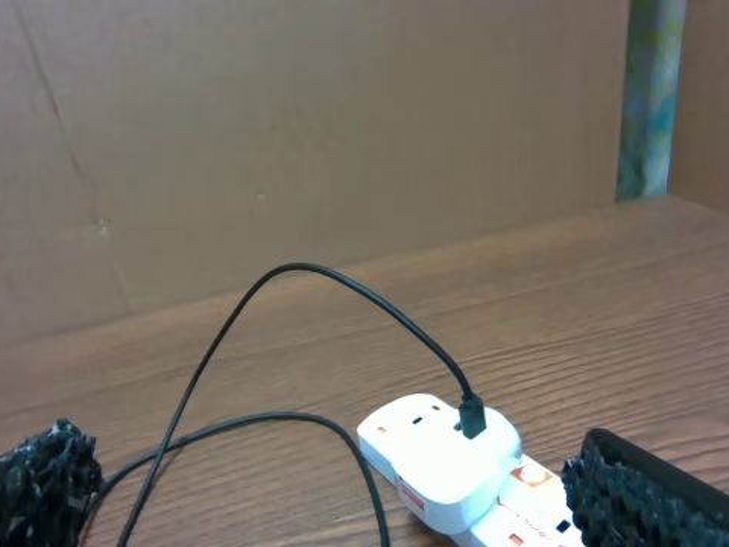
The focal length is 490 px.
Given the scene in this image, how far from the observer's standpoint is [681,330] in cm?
42.1

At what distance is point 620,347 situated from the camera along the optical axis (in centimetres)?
41.1

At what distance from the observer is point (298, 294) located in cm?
58.8

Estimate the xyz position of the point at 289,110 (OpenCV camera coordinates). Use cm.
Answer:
(-8.6, -18.7, 55.9)

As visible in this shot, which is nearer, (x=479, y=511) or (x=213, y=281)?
(x=479, y=511)

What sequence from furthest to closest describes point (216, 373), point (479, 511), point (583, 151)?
point (583, 151)
point (216, 373)
point (479, 511)

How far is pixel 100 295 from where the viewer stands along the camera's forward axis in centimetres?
59.5

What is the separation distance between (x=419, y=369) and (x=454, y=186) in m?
0.29

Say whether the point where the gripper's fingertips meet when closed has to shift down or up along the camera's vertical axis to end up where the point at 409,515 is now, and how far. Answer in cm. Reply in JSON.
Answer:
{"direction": "down", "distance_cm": 11.0}

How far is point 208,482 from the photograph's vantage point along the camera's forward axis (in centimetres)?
34.0

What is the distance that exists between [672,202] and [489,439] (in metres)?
0.56

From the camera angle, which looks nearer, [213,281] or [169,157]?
[169,157]

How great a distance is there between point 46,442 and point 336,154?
1.762ft

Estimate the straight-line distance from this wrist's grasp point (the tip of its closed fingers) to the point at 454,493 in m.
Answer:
0.17

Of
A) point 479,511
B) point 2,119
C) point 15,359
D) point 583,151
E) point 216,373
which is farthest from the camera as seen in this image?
point 583,151

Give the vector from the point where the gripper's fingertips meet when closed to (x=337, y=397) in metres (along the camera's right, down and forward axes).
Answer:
(-0.017, 0.067, 0.310)

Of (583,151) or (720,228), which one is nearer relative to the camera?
(720,228)

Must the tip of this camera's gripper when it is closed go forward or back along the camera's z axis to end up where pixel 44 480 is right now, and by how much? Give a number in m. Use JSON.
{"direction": "back", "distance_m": 0.020}

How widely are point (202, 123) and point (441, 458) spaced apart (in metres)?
0.45

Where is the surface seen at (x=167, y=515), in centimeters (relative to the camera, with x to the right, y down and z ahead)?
(-13.0, 16.1, 31.9)

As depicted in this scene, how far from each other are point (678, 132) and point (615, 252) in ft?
0.75

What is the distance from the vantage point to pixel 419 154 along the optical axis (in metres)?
0.61

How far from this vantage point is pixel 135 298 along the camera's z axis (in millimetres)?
605

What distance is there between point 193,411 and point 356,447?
0.15 meters

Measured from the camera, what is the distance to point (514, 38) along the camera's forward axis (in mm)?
578

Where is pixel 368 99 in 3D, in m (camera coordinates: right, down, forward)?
(0.004, -0.202, 0.571)

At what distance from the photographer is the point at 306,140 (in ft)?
1.89
